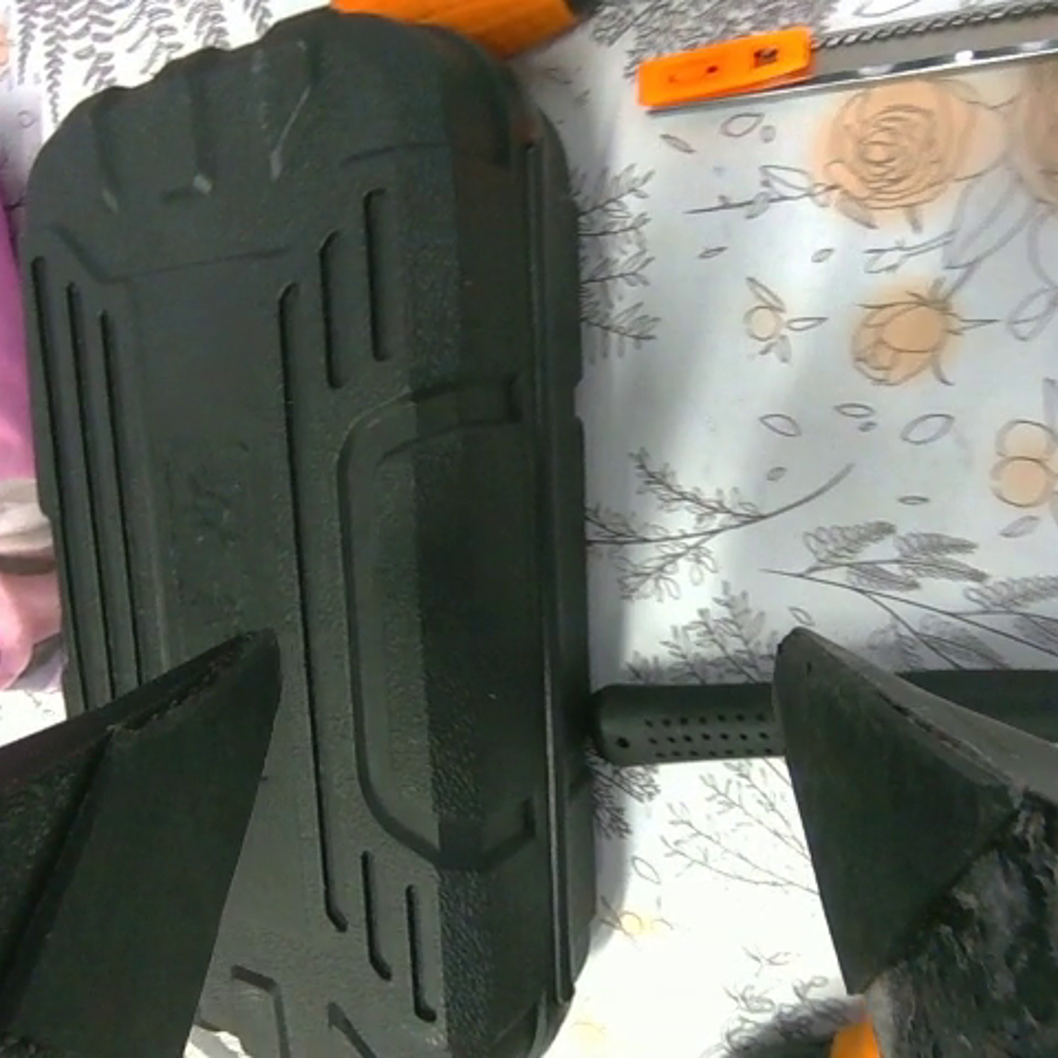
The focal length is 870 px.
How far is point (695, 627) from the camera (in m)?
0.215
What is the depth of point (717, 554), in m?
0.209
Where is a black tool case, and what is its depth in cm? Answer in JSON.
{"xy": [303, 270], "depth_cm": 17.3}
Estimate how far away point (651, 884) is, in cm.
23.1
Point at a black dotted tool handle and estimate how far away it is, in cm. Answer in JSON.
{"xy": [708, 721], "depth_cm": 20.0}
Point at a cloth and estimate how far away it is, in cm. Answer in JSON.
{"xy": [904, 417], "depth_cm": 18.4}
